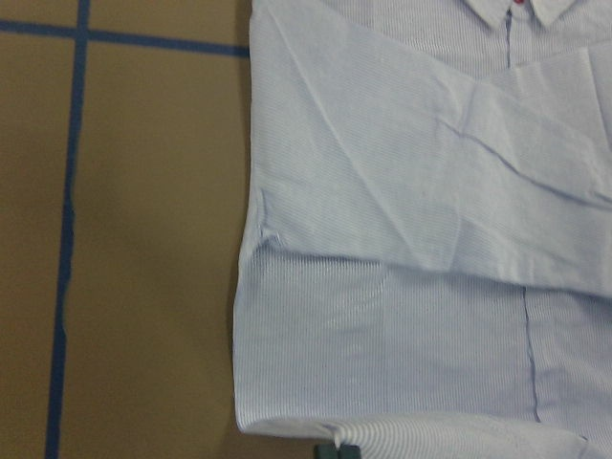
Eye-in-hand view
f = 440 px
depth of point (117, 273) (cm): 35.9
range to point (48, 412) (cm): 33.9
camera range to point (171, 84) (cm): 37.7
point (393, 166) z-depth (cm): 39.2
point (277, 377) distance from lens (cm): 37.0
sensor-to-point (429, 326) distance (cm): 38.7
